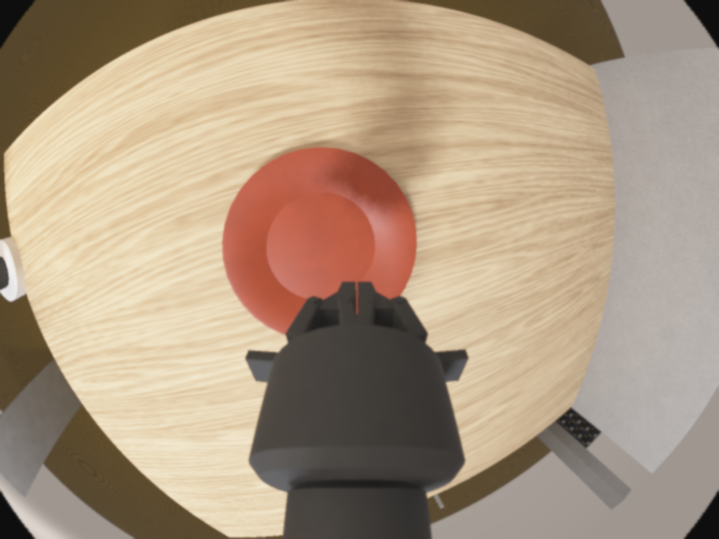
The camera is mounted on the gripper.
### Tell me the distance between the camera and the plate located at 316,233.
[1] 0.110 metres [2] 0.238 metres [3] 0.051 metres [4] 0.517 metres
2

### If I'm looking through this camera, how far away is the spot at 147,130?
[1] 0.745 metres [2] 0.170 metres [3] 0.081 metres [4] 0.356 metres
2

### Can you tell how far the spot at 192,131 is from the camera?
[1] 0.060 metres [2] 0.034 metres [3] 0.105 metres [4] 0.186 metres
4

